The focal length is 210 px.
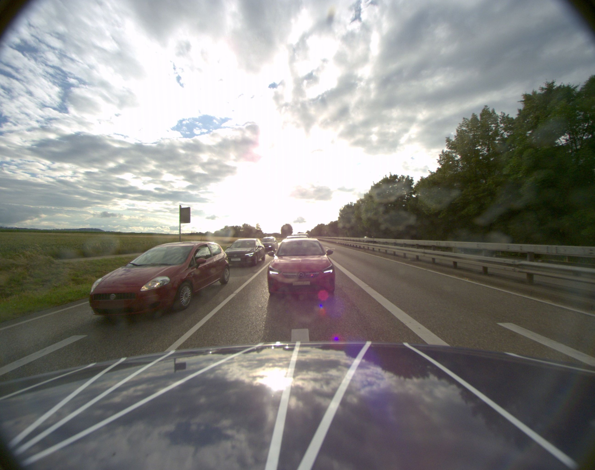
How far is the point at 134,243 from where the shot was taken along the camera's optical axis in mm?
21274

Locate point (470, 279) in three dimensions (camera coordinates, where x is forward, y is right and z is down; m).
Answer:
(6.91, 5.67, 1.38)

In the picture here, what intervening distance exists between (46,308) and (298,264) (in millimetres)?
6572

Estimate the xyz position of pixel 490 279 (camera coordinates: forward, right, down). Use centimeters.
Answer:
(668, 614, 136)

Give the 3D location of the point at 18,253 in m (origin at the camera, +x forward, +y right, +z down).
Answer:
(10.80, -14.50, 0.86)

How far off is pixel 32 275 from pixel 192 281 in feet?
27.9

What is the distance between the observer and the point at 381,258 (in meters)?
13.8

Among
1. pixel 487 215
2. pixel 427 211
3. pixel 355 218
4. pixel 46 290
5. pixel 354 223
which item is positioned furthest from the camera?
pixel 354 223

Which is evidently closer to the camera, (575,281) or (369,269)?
(575,281)

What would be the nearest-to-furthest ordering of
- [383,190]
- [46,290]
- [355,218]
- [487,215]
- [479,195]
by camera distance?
[46,290], [479,195], [487,215], [383,190], [355,218]

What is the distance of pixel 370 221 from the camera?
4559cm

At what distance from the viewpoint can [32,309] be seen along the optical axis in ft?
16.3

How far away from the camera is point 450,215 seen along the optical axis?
24.6m

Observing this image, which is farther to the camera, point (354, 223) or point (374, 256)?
point (354, 223)

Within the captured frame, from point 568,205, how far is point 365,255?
1333 cm

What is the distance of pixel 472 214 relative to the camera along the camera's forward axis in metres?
20.1

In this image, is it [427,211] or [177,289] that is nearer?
[177,289]

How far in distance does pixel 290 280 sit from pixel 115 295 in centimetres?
321

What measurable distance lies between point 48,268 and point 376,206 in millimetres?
42347

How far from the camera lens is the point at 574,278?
4297mm

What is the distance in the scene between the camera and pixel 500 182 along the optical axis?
52.8 ft

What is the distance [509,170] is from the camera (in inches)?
580

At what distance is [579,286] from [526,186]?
1345 centimetres
